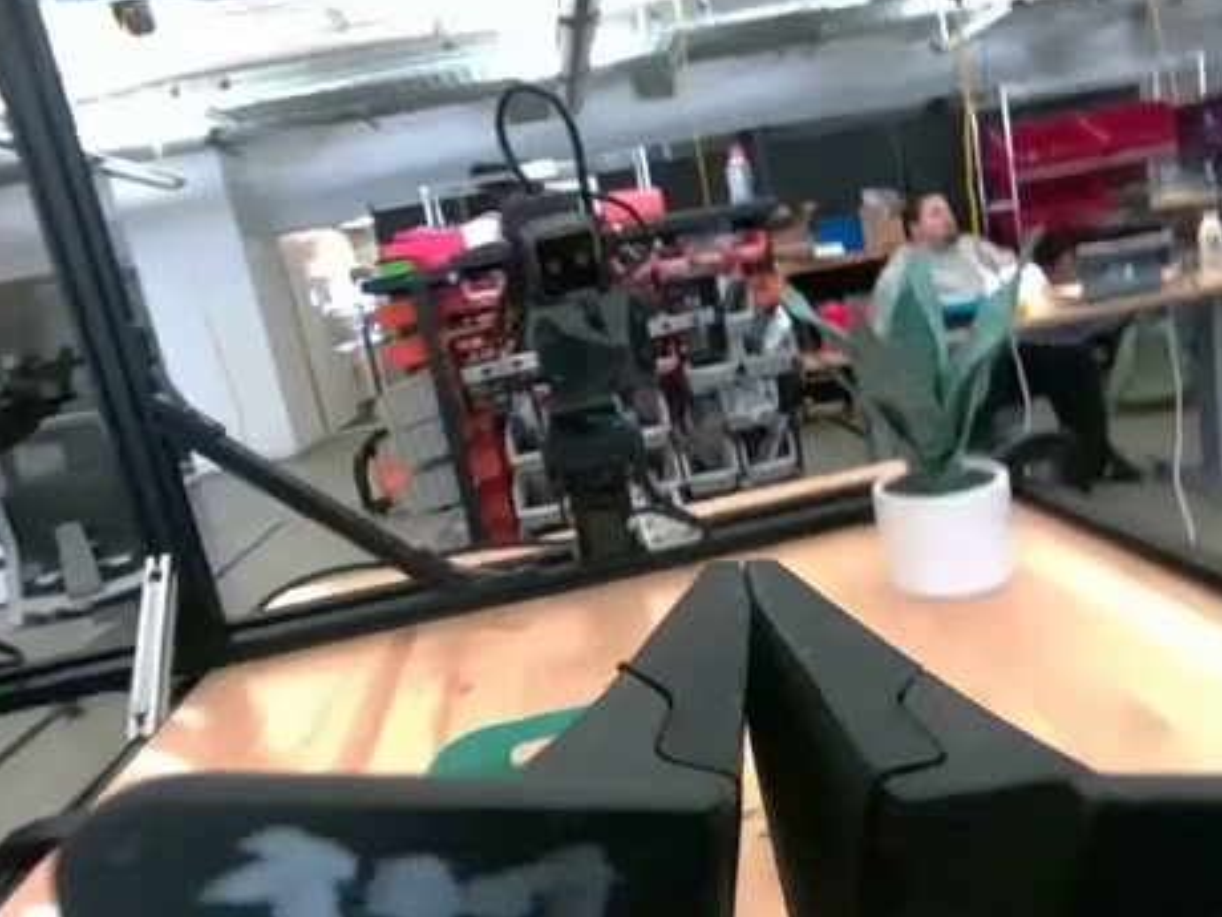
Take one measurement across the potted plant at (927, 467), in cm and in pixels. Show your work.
Actual size: about 21.5 cm
Edge pixels: (904, 288), (945, 596)
Size in the image = sqrt((945 - 904)^2 + (596 - 288)^2) = 311 px
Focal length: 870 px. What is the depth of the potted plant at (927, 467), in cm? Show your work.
Depth = focal length * actual size / size in the image = 870 * 21.5 / 311 = 60.1 cm
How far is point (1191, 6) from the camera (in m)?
4.447
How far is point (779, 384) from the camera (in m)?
2.299
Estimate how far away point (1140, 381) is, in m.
3.715
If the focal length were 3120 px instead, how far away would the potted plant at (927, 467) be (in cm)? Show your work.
Depth = focal length * actual size / size in the image = 3120 * 21.5 / 311 = 215.7 cm
